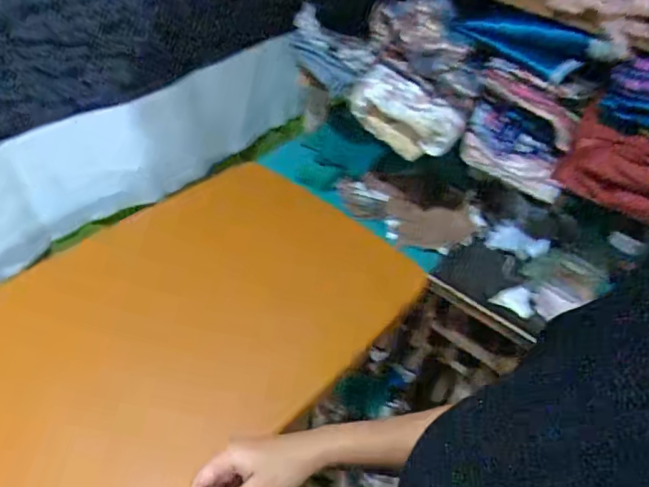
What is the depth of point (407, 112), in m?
0.856
